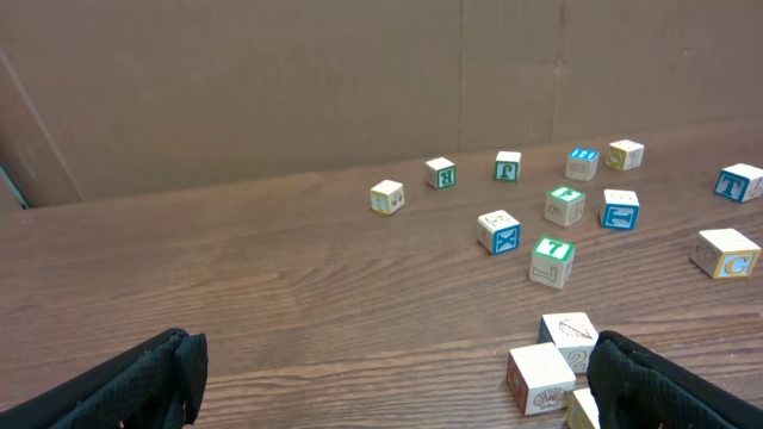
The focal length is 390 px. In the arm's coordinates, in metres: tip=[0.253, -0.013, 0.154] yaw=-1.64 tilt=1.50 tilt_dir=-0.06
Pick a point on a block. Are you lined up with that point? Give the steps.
Block: at (724, 252)
Going straight down, the gripper lands: below the picture
Offset right in the picture ≈ 0.269 m
Offset up in the picture ≈ 0.193 m
Picture right, in the arm's axes = (cos(yaw), sin(yaw)) = (cos(-1.64), sin(-1.64)) = (-0.069, -0.998)
Picture up, in the arm's axes = (-sin(yaw), cos(yaw)) = (0.998, -0.069)
Move = offset right * picture right + offset up * picture up = 0.269 * (-0.069, -0.998) + 0.193 * (0.998, -0.069) = (0.174, -0.282) m
New position = tip + move = (0.253, -0.013) + (0.174, -0.282) = (0.427, -0.295) m
Length of the move = sqrt(0.174^2 + (-0.282)^2) = 0.331 m
Lined up (within 0.02 m)? 0.331 >= 0.02, so no
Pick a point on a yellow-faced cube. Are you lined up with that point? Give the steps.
Yellow-faced cube: at (388, 197)
Going straight down, the gripper lands: below the picture
Offset right in the picture ≈ -0.007 m
Offset up in the picture ≈ 0.346 m
Picture right, in the arm's axes = (cos(yaw), sin(yaw)) = (cos(-1.64), sin(-1.64)) = (-0.069, -0.998)
Picture up, in the arm's axes = (-sin(yaw), cos(yaw)) = (0.998, -0.069)
Move = offset right * picture right + offset up * picture up = -0.007 * (-0.069, -0.998) + 0.346 * (0.998, -0.069) = (0.346, -0.017) m
New position = tip + move = (0.253, -0.013) + (0.346, -0.017) = (0.599, -0.030) m
Length of the move = sqrt(0.346^2 + (-0.017)^2) = 0.346 m
Lined up (within 0.02 m)? 0.346 >= 0.02, so no
